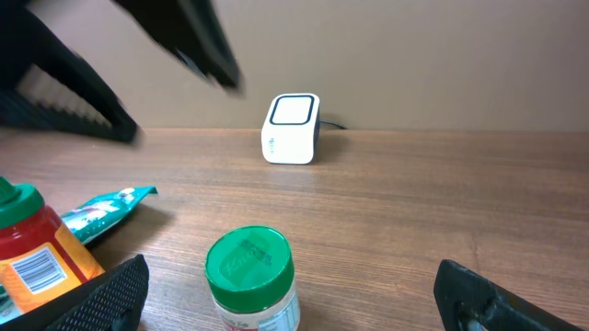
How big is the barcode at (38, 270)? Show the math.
Physical span ≈ 3.0 cm
Edges: (29, 256), (49, 287)
Span in pixels = √((49 - 29)² + (287 - 256)²) = 37 px
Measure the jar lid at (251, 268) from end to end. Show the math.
Physical span ≈ 6.0 cm
Edges: (207, 278), (291, 261)
Span in pixels = √((291 - 207)² + (278 - 261)²) = 86 px
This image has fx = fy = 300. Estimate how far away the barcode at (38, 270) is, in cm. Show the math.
Depth = focal length · physical span / span in pixels = 300 · 3.0 / 37 = 24.3 cm
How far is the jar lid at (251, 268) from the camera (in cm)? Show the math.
Depth = focal length · physical span / span in pixels = 300 · 6.0 / 86 = 20.9 cm
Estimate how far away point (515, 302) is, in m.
0.066
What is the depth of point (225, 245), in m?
0.235
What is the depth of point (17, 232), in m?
0.219
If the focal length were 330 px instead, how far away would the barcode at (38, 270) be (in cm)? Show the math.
Depth = focal length · physical span / span in pixels = 330 · 3.0 / 37 = 26.8 cm
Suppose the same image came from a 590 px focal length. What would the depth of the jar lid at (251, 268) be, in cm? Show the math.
Depth = focal length · physical span / span in pixels = 590 · 6.0 / 86 = 41.2 cm
